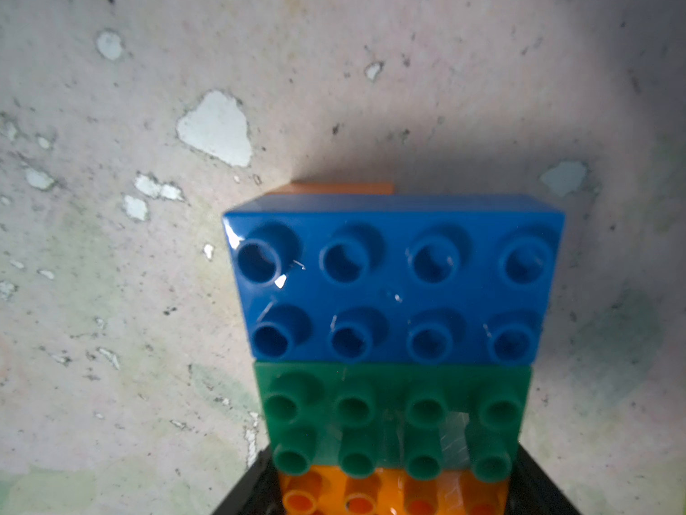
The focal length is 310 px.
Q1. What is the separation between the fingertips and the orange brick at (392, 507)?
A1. around 1.5 centimeters

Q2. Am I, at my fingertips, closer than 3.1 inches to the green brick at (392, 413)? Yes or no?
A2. yes

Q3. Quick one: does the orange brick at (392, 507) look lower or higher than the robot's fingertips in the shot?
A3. lower

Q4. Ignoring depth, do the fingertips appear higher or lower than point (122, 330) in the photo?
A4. lower

